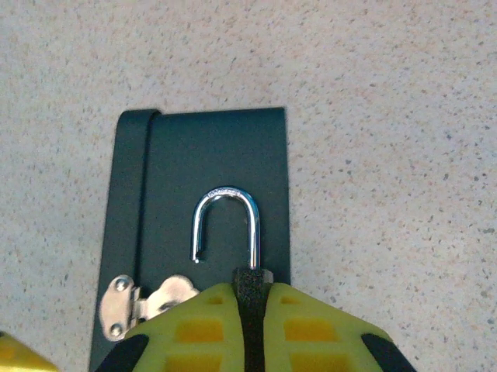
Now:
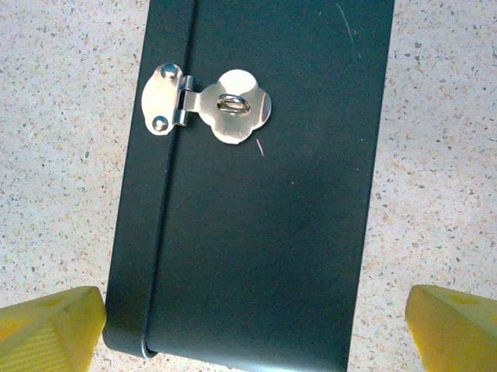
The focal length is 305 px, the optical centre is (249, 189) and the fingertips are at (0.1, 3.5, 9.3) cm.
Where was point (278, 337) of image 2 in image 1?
out of view
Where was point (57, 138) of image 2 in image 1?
[39, 263]
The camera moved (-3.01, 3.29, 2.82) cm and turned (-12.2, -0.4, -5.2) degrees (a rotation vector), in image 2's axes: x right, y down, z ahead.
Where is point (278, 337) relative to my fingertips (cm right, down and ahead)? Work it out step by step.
In image 1: out of view, so can't triangulate
Estimated depth ~ 9.2 cm
Right of the camera = (x - centre x) * depth / focal length = (278 - 249) * 9.2 / 305 = 0.9 cm
Down from the camera = (y - centre y) * depth / focal length = (337 - 189) * 9.2 / 305 = 4.5 cm
From the fingertips = (right, down, depth) - fingertips = (0.9, 4.5, 9.2) - (0.1, 3.5, 9.3) = (0.8, 1.0, -0.1) cm
Between the fingers? yes
